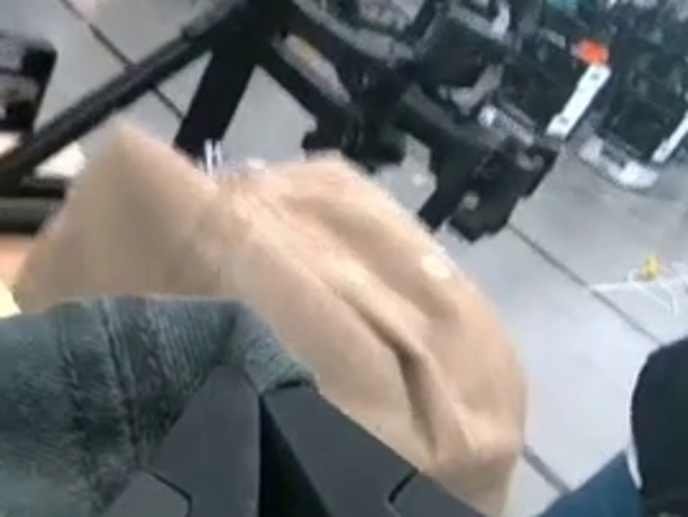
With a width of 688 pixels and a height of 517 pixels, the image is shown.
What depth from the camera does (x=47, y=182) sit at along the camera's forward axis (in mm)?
727

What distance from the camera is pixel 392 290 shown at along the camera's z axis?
0.23 metres

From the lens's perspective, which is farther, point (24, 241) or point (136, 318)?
point (24, 241)

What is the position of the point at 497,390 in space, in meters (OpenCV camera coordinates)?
(0.040, 0.035, 0.234)

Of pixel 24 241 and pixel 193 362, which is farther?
pixel 24 241

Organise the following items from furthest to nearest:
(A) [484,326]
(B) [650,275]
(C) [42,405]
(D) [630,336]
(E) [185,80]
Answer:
(B) [650,275] > (D) [630,336] > (E) [185,80] > (A) [484,326] > (C) [42,405]

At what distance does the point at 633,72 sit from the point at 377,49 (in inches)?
177.09

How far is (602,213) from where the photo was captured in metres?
4.73

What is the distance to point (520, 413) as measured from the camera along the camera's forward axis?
240 mm

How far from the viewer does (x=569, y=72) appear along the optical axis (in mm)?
4846

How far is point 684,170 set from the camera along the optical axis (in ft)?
16.73

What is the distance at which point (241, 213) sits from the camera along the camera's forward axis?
20.4 cm

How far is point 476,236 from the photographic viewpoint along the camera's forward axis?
85.2 cm

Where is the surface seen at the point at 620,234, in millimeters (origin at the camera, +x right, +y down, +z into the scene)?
(1369, -123, 4564)

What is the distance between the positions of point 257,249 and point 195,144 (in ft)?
1.87

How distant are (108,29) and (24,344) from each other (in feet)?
12.91

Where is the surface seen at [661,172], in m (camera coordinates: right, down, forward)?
(1.758, -0.487, 5.136)

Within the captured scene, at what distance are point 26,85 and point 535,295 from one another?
3294mm

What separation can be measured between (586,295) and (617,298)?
12.5 cm

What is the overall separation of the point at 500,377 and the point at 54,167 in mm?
636

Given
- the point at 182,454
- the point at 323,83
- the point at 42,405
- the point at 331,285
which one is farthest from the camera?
the point at 323,83

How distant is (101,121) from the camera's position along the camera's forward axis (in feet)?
2.11
